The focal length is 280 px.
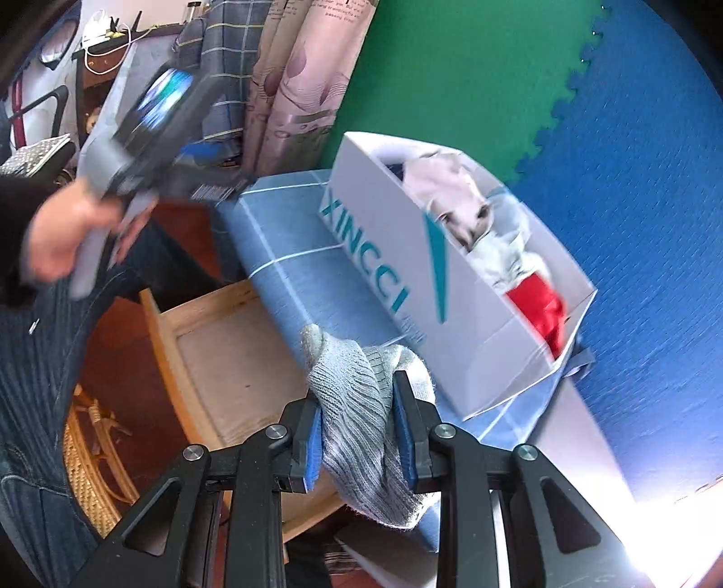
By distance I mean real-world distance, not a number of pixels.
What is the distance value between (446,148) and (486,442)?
381 millimetres

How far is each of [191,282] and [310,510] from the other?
462mm

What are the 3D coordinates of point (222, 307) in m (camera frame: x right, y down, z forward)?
(-0.231, 0.000, 0.429)

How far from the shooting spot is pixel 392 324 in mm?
271

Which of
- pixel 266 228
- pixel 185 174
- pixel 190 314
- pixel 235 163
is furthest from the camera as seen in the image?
pixel 235 163

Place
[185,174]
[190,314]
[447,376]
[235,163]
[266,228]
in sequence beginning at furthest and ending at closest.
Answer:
1. [235,163]
2. [190,314]
3. [266,228]
4. [447,376]
5. [185,174]

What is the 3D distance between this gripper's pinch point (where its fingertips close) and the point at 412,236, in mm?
135

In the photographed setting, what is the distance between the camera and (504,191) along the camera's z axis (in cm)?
31.4

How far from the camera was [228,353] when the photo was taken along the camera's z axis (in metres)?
0.417

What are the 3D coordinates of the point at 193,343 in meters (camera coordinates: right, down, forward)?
(-0.278, 0.061, 0.403)

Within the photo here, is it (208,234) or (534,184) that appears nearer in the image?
(534,184)

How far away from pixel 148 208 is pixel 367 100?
71.1 cm

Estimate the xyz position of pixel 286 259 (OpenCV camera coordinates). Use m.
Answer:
(-0.075, -0.048, 0.275)

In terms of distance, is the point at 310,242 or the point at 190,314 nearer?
the point at 310,242

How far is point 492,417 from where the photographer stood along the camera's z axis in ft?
0.797

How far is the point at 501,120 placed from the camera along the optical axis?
0.414 meters

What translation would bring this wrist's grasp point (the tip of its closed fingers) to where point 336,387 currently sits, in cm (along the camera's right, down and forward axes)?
(-1.0, -0.6, -2.5)

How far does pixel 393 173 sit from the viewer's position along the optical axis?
0.301 metres

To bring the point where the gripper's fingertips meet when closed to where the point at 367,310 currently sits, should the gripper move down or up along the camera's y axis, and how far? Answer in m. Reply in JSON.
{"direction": "up", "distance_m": 0.033}

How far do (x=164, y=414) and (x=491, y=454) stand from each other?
2.405 ft

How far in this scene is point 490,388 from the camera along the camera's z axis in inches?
7.79

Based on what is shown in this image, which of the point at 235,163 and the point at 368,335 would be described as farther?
the point at 235,163

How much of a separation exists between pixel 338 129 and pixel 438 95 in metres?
0.365

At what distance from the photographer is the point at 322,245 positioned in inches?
11.90

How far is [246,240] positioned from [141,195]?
0.139m

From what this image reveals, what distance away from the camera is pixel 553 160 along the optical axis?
0.374 meters

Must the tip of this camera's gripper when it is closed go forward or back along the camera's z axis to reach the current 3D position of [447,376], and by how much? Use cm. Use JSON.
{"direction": "forward", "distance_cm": 10.2}
